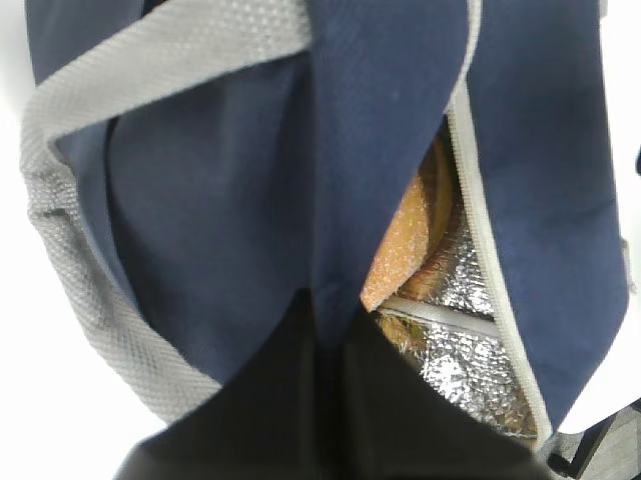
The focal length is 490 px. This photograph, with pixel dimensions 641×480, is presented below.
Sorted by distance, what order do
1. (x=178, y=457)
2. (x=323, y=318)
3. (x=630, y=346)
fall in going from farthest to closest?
(x=630, y=346) > (x=323, y=318) > (x=178, y=457)

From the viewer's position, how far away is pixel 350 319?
0.10m

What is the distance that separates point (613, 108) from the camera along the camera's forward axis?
1.122 ft

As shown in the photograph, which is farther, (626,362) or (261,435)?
(626,362)

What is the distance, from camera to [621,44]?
0.33 metres

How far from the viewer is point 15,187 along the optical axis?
22.7 centimetres

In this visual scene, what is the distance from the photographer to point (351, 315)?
0.10 metres

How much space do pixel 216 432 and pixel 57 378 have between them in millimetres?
230

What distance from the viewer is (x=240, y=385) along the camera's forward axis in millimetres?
75

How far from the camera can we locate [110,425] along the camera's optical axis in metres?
0.26

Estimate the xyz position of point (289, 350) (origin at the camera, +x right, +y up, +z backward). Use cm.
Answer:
(-0.5, -2.2, -8.7)

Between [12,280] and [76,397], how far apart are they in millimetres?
69

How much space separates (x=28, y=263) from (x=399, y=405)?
222mm

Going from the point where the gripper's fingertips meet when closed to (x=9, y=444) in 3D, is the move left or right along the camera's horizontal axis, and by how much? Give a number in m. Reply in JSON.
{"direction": "left", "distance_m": 0.159}

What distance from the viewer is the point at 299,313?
4.02 inches

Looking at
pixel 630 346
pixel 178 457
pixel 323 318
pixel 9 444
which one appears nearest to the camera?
pixel 178 457

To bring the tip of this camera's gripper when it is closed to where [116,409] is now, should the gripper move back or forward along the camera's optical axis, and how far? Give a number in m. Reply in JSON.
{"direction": "forward", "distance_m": 0.144}

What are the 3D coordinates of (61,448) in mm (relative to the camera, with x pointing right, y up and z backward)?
(-134, -117, -258)

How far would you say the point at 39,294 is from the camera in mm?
239

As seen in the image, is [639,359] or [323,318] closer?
[323,318]

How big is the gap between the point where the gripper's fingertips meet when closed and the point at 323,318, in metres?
0.03

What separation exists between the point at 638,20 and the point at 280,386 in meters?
0.38

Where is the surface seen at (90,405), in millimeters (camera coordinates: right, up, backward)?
(-119, -95, -258)

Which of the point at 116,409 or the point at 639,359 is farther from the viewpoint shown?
the point at 639,359

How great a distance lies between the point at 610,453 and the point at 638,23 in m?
1.34

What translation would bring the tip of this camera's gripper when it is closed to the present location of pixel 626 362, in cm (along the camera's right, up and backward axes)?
(24.7, -7.8, -28.6)
